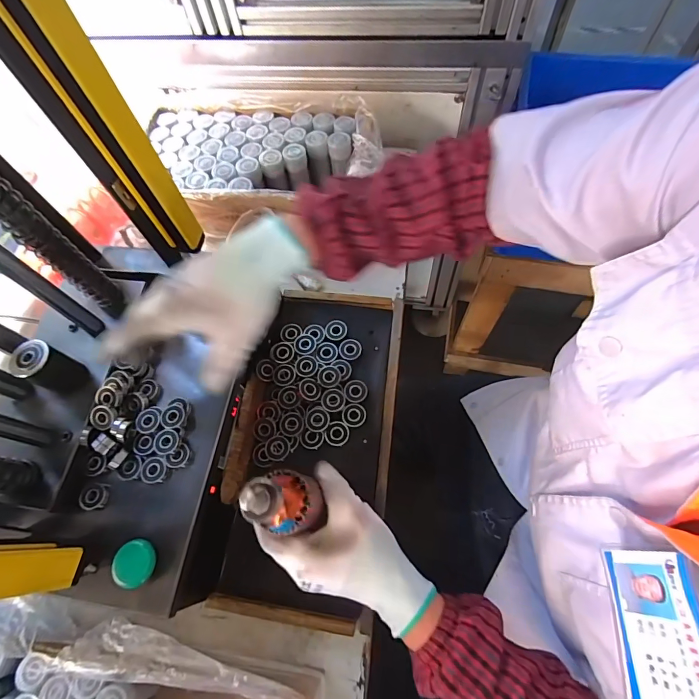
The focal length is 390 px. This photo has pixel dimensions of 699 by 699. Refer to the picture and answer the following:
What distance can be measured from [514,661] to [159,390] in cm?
41.7

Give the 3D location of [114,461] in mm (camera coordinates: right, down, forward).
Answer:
(-233, 111, 390)

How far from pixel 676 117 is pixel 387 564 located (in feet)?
1.204

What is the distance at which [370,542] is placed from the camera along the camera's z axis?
0.341 meters

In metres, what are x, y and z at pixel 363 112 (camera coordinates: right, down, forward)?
(0.022, -0.363, 0.601)

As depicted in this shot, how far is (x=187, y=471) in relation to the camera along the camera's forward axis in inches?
15.86

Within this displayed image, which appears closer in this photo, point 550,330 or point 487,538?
point 487,538

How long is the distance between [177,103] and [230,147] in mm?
226

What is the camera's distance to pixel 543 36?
123.6 centimetres

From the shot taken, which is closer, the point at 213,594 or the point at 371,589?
the point at 371,589

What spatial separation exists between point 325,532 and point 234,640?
0.203 meters

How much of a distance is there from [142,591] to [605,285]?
17.85 inches

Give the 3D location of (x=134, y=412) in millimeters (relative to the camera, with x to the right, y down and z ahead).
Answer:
(-231, 68, 422)

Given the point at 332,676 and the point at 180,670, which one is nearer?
the point at 180,670

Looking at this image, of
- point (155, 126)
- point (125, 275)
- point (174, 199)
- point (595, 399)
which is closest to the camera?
point (595, 399)

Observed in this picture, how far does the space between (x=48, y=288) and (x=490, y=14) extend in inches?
26.36

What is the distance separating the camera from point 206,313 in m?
0.309

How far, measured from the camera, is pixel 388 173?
0.338 m

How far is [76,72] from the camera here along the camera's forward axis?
10.48 inches

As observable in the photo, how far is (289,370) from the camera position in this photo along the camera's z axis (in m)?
0.531

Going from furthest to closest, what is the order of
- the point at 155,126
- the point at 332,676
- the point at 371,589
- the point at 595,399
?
the point at 155,126 → the point at 332,676 → the point at 371,589 → the point at 595,399

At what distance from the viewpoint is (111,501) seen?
1.293ft

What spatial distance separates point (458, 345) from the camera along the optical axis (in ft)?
3.731
